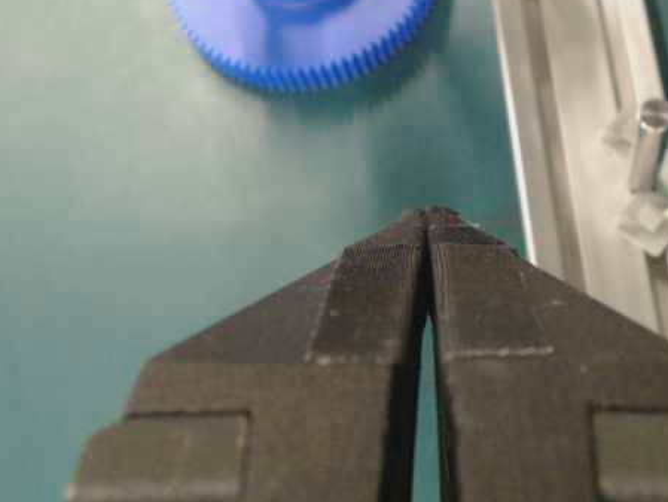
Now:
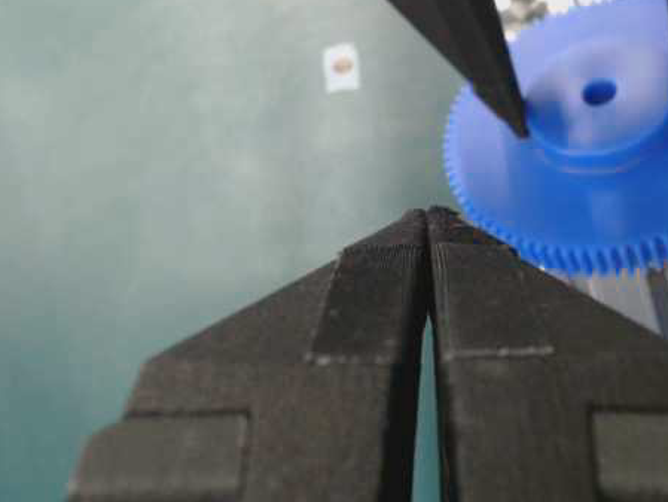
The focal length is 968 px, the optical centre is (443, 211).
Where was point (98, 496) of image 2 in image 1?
on the gripper
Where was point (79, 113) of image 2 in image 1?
[5, 12]
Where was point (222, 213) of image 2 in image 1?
[171, 146]
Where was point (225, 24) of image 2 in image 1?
out of view
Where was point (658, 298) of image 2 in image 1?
[655, 287]
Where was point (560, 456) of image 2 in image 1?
on the gripper
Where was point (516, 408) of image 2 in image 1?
on the gripper
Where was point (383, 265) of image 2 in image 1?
on the gripper
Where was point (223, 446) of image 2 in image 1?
on the gripper
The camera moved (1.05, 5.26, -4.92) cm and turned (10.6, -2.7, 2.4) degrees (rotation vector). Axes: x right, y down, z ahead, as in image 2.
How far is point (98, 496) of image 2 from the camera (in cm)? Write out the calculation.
Match in image 1: it moves with the camera, so can't triangulate
Estimated depth ≈ 7.3 cm
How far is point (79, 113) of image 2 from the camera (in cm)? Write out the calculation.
Match in image 1: (5, 12)
Lens distortion: small
With the camera's turn undone = (5, 12) rotated by (-10.6, 2.7, -2.4) degrees = (62, 213)
Parallax in y = 213 − 113 = 100 px
Pixels from centre = 213 − 211 = 2 px
Depth = (focal length × move down − pixels from centre × move ahead) / parallax = (968 × 5.26 − 2 × (-4.92)) / 100 = (5091.68 − (-9.84)) / 100 = 5101.52 / 100 = 51.0 cm
